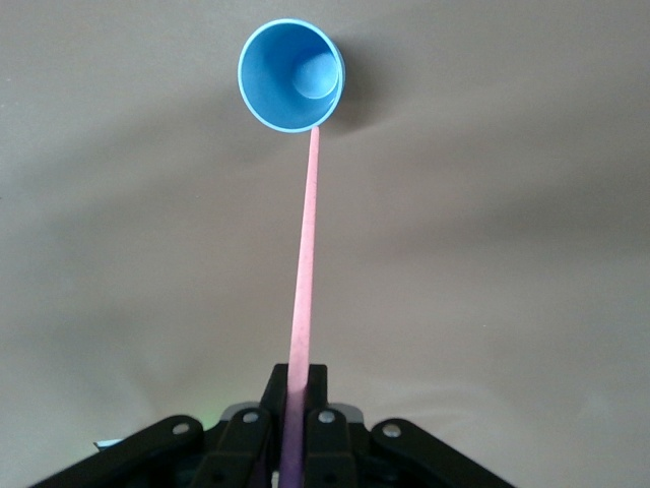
In the comparison between the surface at (477, 82) and the surface at (154, 143), the closer to the camera is the surface at (477, 82).
The picture puts the surface at (441, 260) at a depth of 44.4 cm.
Weighing the surface at (102, 218) against the surface at (449, 201) for camera distance, the nearer is the surface at (449, 201).
The distance of the surface at (51, 73) from the surface at (154, 143) is about 12.7 cm.
Weighing the surface at (587, 455) against the surface at (51, 73) for camera distance, the nearer is the surface at (51, 73).
